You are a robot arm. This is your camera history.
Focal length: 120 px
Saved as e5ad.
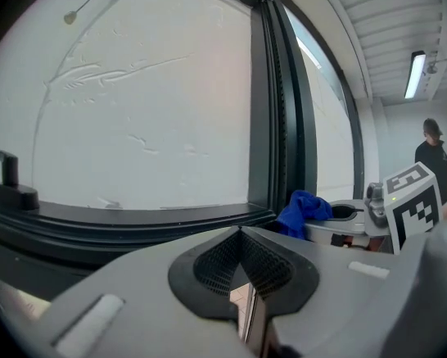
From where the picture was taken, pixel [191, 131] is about 19 centimetres away.
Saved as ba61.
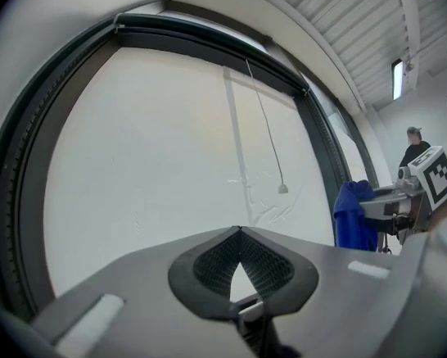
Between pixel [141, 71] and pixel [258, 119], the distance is 37 centimetres.
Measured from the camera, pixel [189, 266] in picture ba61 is 6 centimetres away.
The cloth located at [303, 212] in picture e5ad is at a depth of 15 centimetres.
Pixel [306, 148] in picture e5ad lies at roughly 19 centimetres from the camera.
